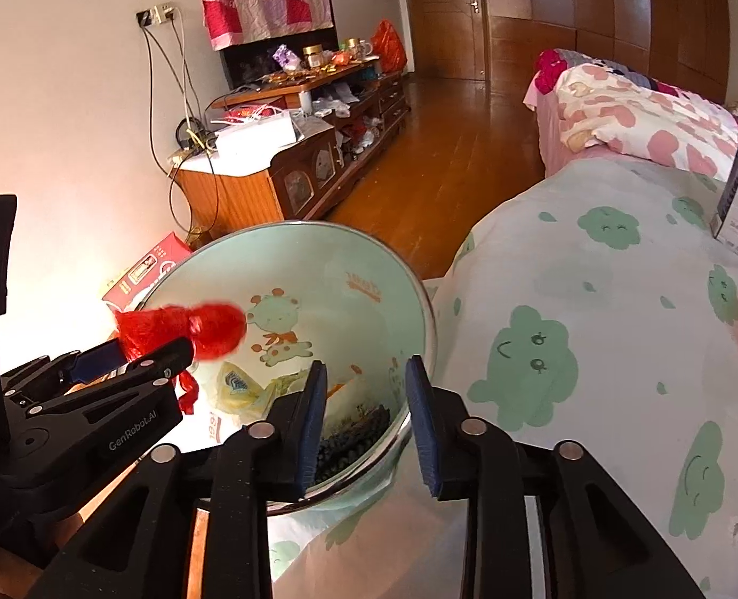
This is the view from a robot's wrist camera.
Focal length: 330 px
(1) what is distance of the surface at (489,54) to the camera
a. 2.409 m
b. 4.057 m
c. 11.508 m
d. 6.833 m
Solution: a
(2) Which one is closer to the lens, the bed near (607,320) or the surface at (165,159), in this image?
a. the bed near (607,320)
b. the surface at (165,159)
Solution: a
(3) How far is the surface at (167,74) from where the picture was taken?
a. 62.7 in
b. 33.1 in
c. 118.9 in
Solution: b
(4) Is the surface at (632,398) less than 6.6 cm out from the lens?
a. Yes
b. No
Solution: b
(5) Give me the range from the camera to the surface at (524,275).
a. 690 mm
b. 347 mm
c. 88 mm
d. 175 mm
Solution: d
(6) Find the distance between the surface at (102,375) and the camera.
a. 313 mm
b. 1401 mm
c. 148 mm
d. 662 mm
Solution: c
